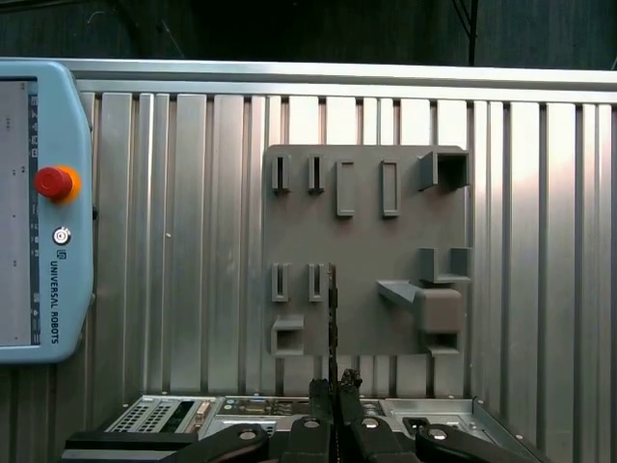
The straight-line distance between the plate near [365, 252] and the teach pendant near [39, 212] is 322 mm.
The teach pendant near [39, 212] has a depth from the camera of 364 mm.
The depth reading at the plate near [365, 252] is 395 mm.
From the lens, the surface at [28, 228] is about 367 mm away.
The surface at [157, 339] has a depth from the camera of 398 mm.
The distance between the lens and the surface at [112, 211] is 398 mm.
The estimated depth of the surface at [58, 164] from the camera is 364 mm.
